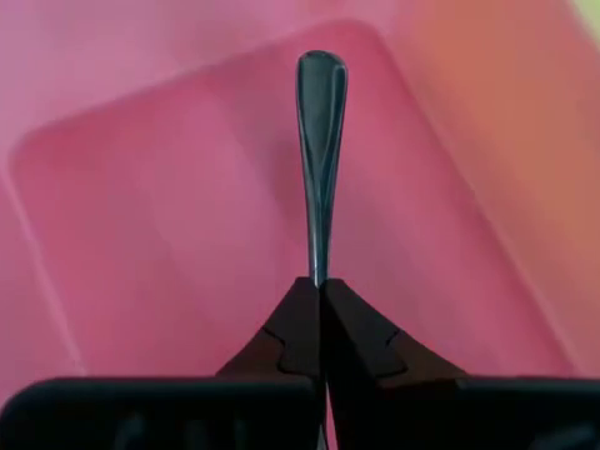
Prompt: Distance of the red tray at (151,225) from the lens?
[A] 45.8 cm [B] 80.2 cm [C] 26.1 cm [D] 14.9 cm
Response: D

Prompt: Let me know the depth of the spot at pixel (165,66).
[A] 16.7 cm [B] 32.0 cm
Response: A

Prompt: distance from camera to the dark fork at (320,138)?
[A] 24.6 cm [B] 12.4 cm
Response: B

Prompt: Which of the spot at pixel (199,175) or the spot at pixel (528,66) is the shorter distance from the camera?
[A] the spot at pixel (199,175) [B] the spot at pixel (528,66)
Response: A

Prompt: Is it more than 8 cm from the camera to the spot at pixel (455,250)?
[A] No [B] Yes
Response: B

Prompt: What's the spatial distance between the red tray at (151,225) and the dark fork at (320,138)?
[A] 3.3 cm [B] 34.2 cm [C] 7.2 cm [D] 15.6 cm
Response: C

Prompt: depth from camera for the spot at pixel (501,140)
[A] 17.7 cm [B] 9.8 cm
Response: A

